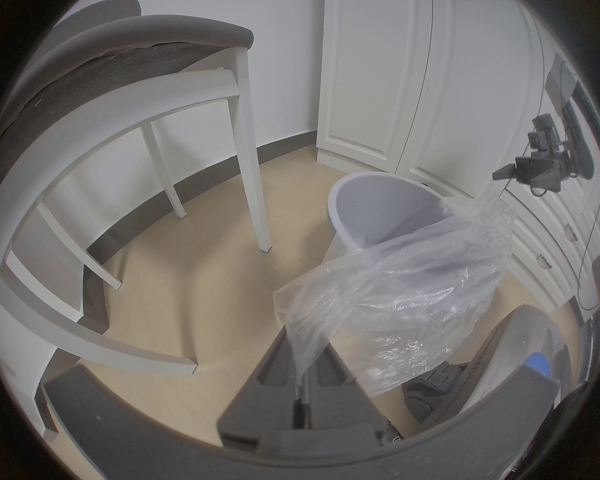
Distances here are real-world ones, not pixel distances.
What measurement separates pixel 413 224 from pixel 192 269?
52.6 cm

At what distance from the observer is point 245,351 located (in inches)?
10.64

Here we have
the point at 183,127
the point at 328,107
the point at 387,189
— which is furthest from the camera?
the point at 328,107

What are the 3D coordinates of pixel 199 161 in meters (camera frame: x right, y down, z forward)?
(-0.394, -0.314, 0.541)

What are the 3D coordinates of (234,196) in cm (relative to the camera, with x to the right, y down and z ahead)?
(-25.2, -17.2, 59.6)

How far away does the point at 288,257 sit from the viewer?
41.9 cm

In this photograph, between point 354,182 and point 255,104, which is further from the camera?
point 255,104

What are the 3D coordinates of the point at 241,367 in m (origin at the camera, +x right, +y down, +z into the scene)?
(-0.109, 0.242, 0.249)

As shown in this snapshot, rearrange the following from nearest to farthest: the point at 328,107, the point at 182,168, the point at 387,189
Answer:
1. the point at 387,189
2. the point at 182,168
3. the point at 328,107

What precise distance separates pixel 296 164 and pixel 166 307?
2.613ft

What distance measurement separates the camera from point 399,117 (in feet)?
1.40

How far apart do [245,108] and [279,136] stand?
2.322 ft

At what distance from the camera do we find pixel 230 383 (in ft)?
0.74

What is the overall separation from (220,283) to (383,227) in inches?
15.44

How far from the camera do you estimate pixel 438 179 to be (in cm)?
46.0

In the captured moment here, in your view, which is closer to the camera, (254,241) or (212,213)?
(254,241)

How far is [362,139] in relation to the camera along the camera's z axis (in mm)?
576

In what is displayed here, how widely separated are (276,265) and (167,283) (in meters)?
0.30

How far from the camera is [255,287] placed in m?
0.36

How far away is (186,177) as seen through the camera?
52.9 centimetres

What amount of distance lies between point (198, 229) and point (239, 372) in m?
0.43

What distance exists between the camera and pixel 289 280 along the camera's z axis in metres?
0.38
